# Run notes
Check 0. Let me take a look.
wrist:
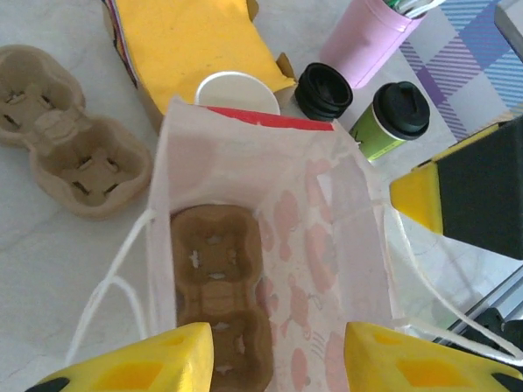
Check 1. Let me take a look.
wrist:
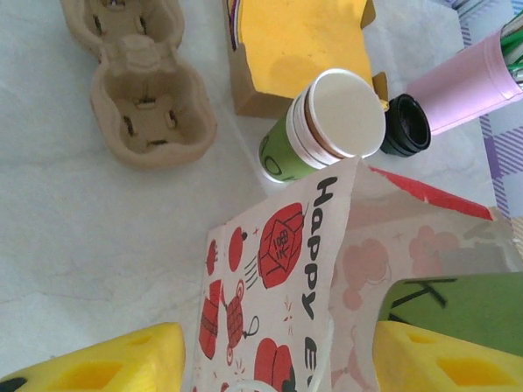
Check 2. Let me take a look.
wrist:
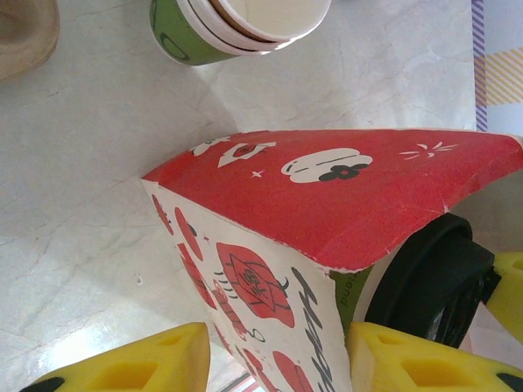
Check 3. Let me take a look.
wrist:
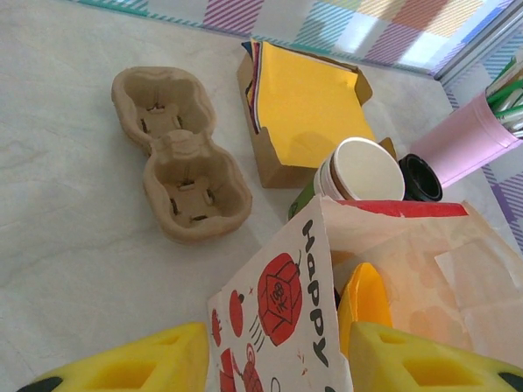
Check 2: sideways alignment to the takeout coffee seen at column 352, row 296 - 32 mm right
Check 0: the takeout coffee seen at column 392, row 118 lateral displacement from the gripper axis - 157 mm right
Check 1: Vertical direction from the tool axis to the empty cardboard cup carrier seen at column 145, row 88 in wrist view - up
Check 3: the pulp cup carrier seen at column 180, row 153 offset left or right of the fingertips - 102 mm left
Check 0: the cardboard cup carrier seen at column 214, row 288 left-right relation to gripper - left
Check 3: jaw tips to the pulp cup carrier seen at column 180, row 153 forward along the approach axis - 290 mm
